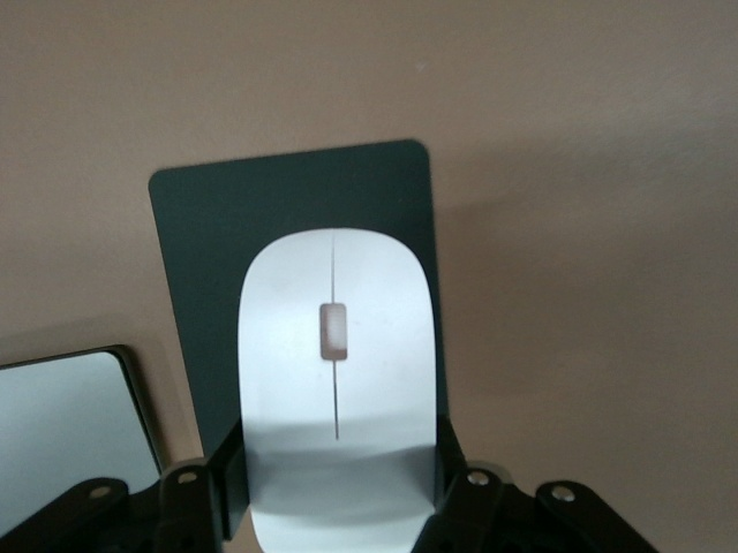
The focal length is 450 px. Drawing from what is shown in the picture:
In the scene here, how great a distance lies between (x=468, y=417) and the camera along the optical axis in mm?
281

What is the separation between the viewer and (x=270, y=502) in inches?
5.19

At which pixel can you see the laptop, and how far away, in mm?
[69, 438], 286 mm

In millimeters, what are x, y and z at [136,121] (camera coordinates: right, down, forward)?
(-134, -91, 252)

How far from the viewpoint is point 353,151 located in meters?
0.249

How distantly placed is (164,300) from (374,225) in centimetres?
13.8

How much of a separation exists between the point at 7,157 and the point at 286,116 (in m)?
0.168

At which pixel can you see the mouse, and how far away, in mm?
(336, 398), 127 mm

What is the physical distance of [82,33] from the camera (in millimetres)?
244

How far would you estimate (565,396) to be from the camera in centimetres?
27.5

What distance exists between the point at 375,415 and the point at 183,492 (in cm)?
5.3

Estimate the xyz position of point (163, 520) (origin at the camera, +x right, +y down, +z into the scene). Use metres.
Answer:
(-0.044, 0.050, 0.093)

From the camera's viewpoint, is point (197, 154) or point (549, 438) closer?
point (197, 154)

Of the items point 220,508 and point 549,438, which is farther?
point 549,438

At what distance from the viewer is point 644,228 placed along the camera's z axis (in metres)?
0.252

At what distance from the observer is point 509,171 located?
24.9 cm

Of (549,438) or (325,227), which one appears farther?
(549,438)

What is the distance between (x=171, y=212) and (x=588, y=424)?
11.26 inches

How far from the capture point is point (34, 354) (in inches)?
11.28
